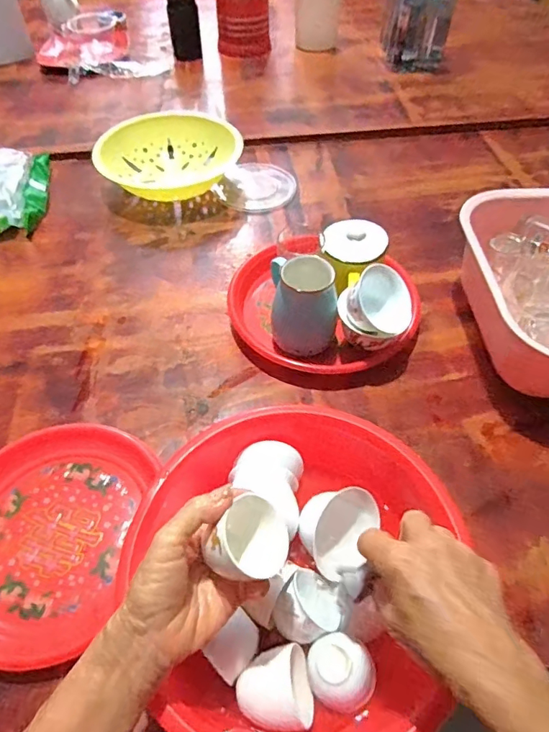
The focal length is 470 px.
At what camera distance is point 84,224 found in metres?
0.774

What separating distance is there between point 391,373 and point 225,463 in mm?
244

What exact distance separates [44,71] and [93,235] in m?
0.665

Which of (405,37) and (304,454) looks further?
(405,37)

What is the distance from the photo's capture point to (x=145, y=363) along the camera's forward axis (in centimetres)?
61.2

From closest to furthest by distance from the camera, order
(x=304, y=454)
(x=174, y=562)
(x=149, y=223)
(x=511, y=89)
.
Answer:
(x=174, y=562), (x=304, y=454), (x=149, y=223), (x=511, y=89)

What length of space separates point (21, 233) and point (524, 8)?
1.518 m

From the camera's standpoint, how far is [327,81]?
1.073 meters

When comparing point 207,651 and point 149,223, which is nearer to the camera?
point 207,651

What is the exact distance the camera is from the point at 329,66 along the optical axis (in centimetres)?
111.7

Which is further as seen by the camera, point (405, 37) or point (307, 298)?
point (405, 37)

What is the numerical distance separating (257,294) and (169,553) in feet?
1.424

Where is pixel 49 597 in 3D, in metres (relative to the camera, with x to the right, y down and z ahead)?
(-0.212, 0.217, 0.441)

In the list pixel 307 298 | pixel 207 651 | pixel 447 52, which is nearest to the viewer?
pixel 207 651

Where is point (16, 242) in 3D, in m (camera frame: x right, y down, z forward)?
(-0.425, -0.204, 0.774)

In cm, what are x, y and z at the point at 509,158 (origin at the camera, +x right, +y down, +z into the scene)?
(44.0, -38.7, 89.3)

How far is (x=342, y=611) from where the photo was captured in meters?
0.414

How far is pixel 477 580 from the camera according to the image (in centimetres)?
29.1

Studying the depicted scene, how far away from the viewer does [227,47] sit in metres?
1.122

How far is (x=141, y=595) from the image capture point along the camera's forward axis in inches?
11.59

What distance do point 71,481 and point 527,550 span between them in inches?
18.64

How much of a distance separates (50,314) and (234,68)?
805 mm

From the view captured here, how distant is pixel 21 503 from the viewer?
49.7 cm
